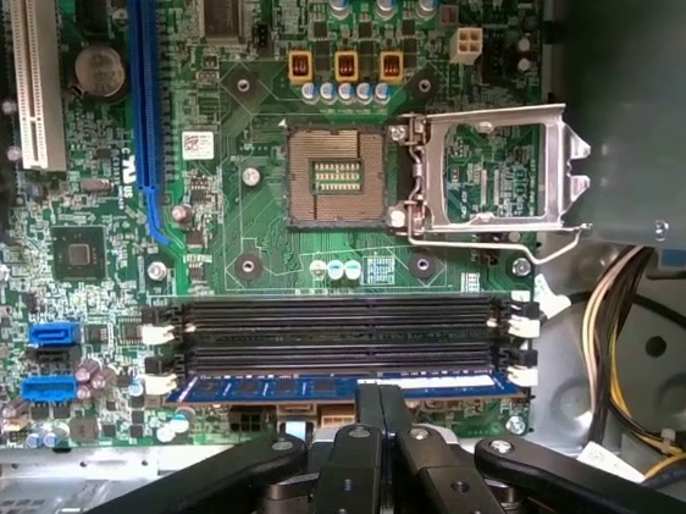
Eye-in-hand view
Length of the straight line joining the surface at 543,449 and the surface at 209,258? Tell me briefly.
Just about 5.9 in.
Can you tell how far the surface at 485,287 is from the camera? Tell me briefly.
8.3 in, roughly.
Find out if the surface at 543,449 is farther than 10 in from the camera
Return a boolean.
false
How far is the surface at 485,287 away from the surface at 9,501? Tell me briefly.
Straight line: 9.0 in.
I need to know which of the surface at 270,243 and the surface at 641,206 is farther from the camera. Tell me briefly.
The surface at 270,243 is more distant.
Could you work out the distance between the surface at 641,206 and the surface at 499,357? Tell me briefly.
About 3.2 in.
